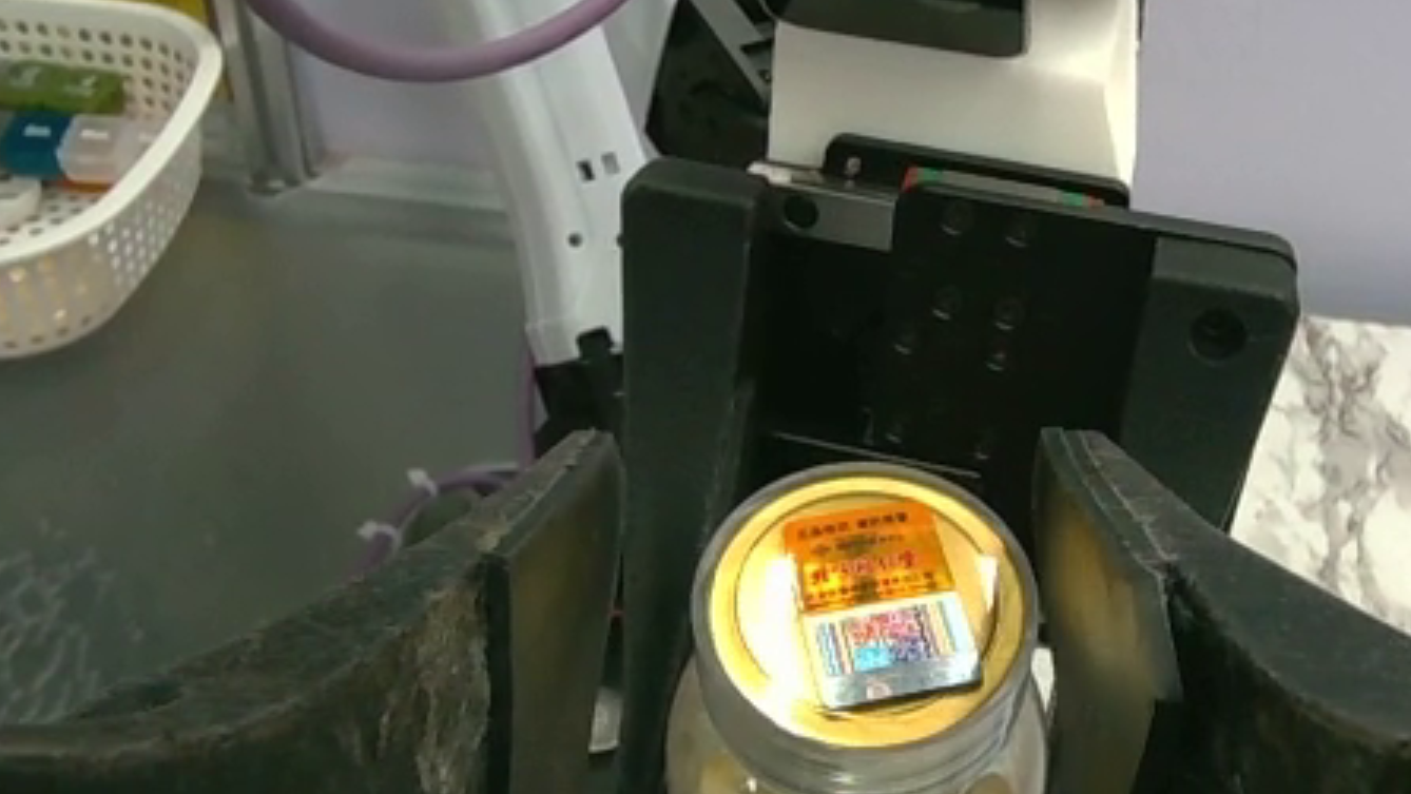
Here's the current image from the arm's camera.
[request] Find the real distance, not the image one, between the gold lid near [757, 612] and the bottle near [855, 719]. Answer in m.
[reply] 0.017 m.
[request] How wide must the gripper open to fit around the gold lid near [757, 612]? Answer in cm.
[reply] 3.8 cm.
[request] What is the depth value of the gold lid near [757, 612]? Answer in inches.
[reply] 5.5 in.
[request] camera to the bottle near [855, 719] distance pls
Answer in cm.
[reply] 13.1 cm.
